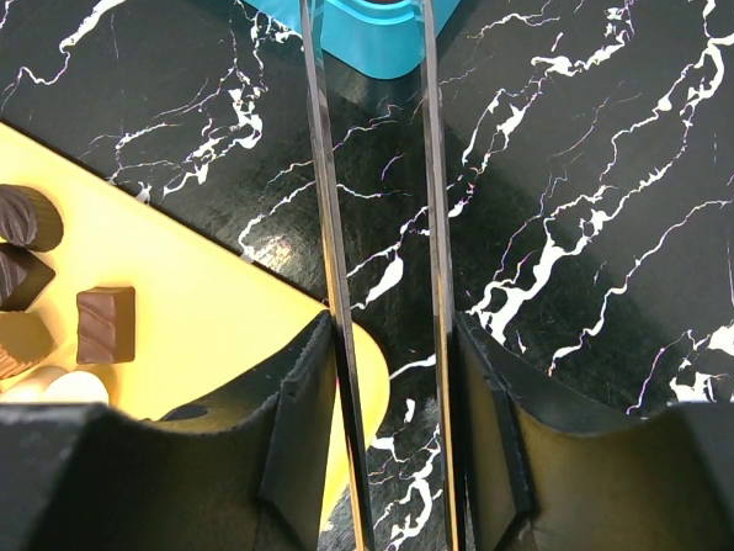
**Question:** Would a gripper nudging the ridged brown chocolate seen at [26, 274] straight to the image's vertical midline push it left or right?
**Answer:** Right

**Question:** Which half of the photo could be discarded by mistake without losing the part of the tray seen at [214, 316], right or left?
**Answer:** Right

